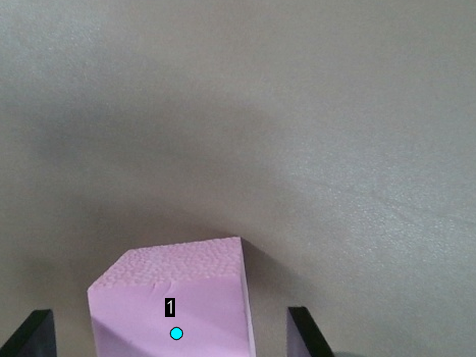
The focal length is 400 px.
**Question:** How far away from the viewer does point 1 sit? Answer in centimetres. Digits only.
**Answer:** 14.1

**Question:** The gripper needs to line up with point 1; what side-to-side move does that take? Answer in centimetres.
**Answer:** 0.3 to the right

